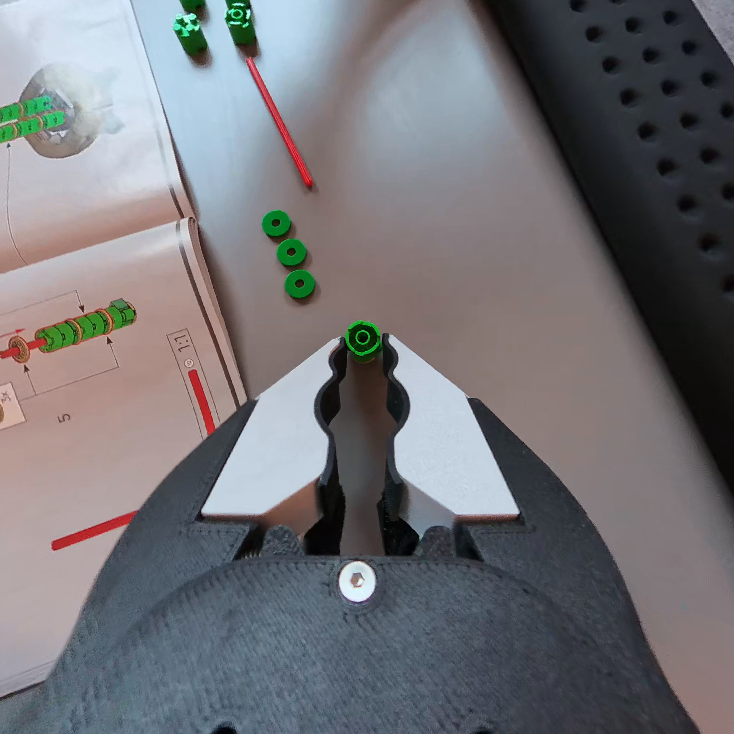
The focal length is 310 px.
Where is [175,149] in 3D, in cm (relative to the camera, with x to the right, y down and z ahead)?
(-11.3, -12.8, 18.2)

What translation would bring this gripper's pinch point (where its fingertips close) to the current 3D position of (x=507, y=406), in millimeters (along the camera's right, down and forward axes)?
(71, 34, 1)

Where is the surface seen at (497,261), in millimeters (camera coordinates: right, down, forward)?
(71, -57, 168)

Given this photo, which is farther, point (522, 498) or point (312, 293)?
point (312, 293)

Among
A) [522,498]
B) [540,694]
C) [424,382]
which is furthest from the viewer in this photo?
[424,382]

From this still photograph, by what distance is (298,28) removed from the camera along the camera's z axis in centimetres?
19.6

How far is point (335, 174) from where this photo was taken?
0.178 m

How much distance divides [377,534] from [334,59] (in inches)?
10.85

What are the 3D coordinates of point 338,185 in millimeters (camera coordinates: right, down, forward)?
(-16, -104, 177)

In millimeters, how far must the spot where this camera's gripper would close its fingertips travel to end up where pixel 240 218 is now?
101

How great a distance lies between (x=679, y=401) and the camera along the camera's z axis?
153 millimetres

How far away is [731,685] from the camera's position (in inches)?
5.19

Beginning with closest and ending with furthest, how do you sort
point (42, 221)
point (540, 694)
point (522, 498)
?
1. point (540, 694)
2. point (522, 498)
3. point (42, 221)

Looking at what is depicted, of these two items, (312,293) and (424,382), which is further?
(312,293)

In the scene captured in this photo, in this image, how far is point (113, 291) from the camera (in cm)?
15.4

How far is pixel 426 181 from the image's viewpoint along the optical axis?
0.580 feet

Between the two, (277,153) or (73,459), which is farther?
(277,153)

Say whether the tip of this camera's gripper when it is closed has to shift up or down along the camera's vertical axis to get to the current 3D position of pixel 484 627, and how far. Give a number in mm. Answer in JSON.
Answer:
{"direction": "down", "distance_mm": 52}

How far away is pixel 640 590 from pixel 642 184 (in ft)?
0.626

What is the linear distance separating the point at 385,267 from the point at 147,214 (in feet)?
0.446

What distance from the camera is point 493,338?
160 millimetres

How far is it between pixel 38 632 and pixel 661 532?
0.285 m

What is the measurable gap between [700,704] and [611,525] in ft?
0.248

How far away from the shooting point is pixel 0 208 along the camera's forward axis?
0.565 feet

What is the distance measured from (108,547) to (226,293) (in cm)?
13.3

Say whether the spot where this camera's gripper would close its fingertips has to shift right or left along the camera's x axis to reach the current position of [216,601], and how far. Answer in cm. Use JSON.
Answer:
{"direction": "left", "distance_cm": 2.3}

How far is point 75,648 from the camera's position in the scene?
0.047 m
